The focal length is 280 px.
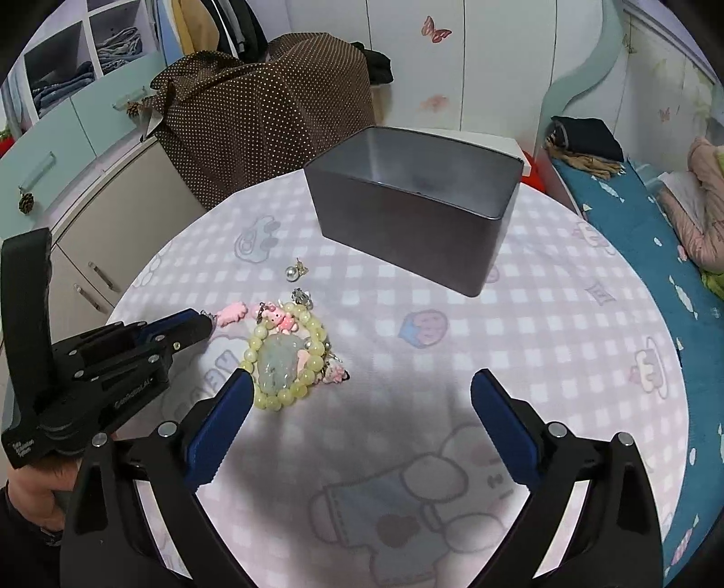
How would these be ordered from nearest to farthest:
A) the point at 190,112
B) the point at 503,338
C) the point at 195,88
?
the point at 503,338, the point at 195,88, the point at 190,112

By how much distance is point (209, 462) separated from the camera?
0.214 feet

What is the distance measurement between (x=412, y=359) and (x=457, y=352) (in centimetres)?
2.8

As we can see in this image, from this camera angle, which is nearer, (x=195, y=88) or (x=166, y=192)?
(x=195, y=88)

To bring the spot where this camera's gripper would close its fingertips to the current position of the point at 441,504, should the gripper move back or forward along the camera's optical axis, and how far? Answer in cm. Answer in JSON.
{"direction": "back", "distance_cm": 1.9}

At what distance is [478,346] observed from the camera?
0.533ft

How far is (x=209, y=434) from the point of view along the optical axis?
0.07 meters

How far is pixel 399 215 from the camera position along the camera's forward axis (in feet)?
0.56

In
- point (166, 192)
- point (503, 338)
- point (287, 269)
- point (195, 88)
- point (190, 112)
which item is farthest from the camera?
point (166, 192)

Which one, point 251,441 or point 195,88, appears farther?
point 195,88

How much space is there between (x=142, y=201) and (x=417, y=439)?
869 mm

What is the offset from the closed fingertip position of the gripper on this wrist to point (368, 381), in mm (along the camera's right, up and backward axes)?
(3, -14, -30)

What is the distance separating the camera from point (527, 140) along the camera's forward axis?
3.280 feet

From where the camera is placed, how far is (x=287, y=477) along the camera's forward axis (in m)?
0.13

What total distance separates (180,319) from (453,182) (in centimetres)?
24.5

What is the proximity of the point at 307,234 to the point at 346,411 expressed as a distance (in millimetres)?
159

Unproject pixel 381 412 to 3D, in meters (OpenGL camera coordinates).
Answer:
(0.011, -0.066, -0.147)

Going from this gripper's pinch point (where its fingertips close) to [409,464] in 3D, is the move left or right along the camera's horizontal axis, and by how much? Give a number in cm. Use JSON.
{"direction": "right", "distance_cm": 2.4}

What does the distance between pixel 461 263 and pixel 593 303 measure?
123 mm

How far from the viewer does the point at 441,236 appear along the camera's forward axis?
0.16 metres

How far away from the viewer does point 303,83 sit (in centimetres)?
50.8

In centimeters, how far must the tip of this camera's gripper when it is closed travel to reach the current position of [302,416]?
5.4

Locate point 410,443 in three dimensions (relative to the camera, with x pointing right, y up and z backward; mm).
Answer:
(26, -80, -134)

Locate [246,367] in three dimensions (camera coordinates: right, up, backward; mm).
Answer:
(-75, -48, -167)

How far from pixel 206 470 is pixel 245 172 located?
75.8cm

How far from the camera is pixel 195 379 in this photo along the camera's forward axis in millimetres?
171

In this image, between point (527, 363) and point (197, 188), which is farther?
point (197, 188)
